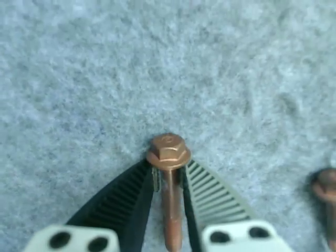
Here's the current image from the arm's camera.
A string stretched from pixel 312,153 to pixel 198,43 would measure 3 in.
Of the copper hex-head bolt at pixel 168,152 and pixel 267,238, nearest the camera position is pixel 267,238.
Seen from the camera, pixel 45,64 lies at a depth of 4 in.
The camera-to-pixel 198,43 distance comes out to 4 in.
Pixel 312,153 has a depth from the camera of 5 in.
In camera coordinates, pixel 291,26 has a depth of 4 in.
